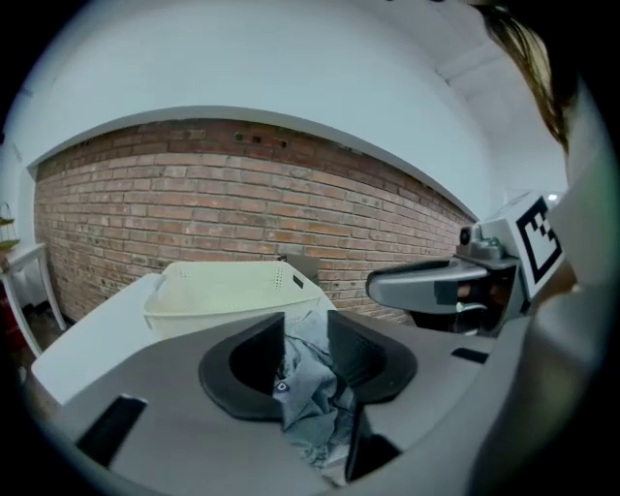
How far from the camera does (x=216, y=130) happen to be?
1.477 ft

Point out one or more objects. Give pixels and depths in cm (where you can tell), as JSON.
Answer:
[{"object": "garment", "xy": [310, 388]}, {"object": "basket", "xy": [233, 292], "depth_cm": 42.2}]

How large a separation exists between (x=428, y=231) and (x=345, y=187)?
802 mm

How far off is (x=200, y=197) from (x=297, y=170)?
0.42m

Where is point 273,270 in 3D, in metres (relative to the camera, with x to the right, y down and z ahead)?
(-0.119, 0.087, 0.477)

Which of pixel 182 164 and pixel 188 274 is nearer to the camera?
pixel 188 274

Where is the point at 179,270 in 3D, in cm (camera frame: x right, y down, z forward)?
(-36.5, 7.3, 32.9)

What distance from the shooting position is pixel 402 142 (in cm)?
56.6

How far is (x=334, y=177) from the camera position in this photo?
639 mm

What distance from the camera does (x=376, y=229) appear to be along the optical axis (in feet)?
2.50

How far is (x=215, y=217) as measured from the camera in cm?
52.5

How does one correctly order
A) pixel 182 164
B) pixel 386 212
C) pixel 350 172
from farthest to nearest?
1. pixel 386 212
2. pixel 350 172
3. pixel 182 164

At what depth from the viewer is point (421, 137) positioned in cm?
60.2

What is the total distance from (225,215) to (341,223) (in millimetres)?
519

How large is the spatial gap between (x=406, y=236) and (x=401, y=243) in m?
0.06

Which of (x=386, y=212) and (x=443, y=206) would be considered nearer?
(x=386, y=212)

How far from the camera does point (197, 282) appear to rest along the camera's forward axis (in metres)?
0.36

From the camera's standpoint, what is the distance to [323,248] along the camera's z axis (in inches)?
27.00
